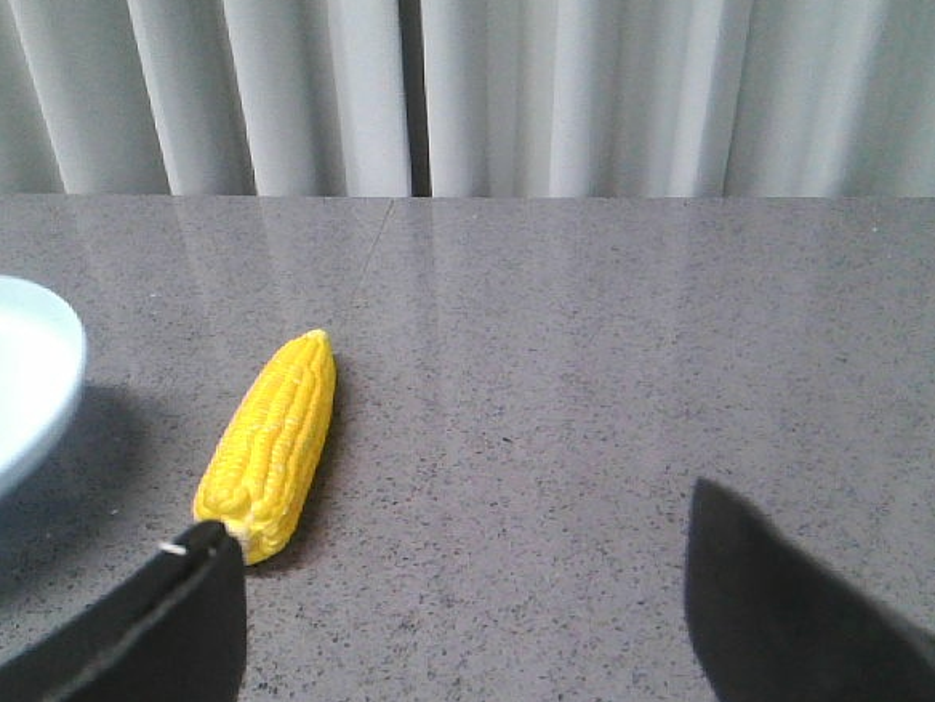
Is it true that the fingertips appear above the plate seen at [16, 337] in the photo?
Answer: No.
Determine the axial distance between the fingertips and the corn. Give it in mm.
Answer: Estimated 214 mm.
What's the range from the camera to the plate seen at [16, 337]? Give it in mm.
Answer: It's 472 mm away.
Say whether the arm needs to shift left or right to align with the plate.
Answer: Confirmed: left.
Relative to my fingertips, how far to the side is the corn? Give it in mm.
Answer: Roughly 94 mm to the left.
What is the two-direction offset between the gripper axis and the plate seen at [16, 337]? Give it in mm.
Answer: Shift 265 mm to the left and 85 mm down.
